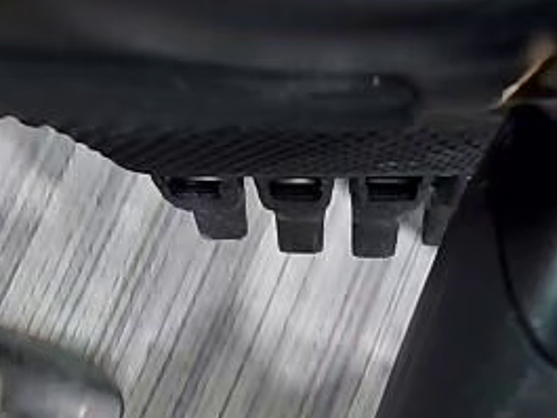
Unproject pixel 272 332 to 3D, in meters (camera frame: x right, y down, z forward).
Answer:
(-0.005, 0.105, 0.527)

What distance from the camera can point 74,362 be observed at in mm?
482

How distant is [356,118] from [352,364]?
505mm

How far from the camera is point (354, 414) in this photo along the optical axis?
0.546 metres

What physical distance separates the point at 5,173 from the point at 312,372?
11.03 inches

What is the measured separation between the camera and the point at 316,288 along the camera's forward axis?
0.542 metres

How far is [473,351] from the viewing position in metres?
0.059

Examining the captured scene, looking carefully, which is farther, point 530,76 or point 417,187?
point 417,187

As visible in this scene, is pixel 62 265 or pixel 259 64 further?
pixel 62 265

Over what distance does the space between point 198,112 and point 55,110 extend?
0.015 metres

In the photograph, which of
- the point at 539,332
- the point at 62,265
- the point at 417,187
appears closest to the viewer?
the point at 539,332

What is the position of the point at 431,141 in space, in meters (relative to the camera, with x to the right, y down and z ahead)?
(0.024, -0.010, 0.099)

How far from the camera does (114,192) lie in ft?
1.633

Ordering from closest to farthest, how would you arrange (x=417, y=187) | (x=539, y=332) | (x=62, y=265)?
(x=539, y=332)
(x=417, y=187)
(x=62, y=265)

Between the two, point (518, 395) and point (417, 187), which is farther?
point (417, 187)

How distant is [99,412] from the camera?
0.476m

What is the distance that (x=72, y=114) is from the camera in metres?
0.072

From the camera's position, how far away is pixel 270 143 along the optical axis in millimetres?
102

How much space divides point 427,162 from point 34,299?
16.72 inches

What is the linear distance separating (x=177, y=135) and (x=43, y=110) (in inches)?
1.08

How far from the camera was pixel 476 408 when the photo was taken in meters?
0.059

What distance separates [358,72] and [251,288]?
0.474 metres

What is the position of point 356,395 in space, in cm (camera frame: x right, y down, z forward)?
(6.9, 16.7, 54.8)
